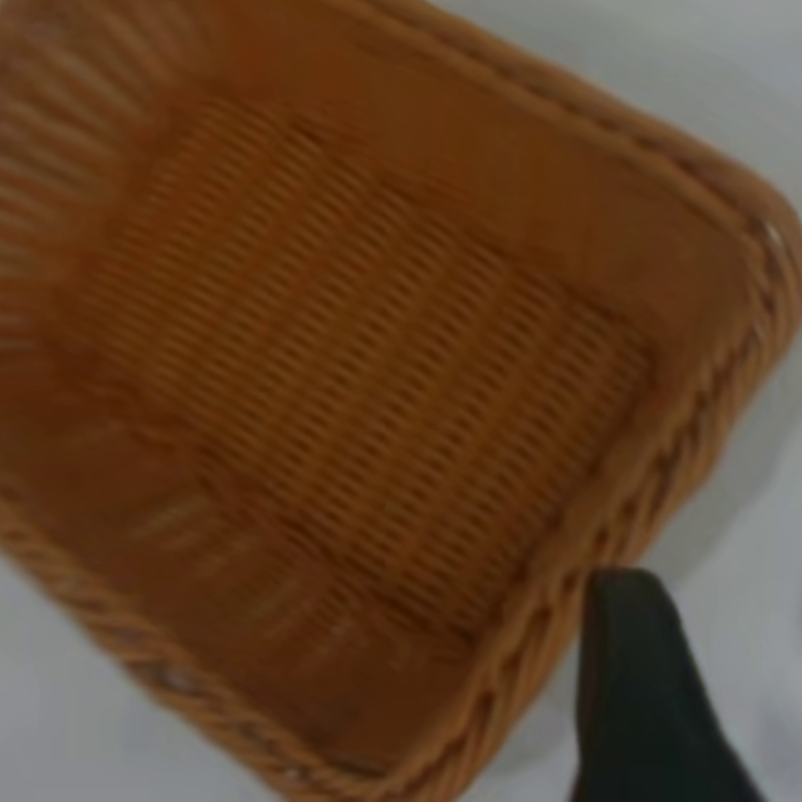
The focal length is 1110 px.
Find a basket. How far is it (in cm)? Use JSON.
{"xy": [314, 329], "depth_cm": 40.2}
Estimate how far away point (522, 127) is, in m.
0.317
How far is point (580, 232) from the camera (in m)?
0.339
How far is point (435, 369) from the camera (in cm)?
38.3
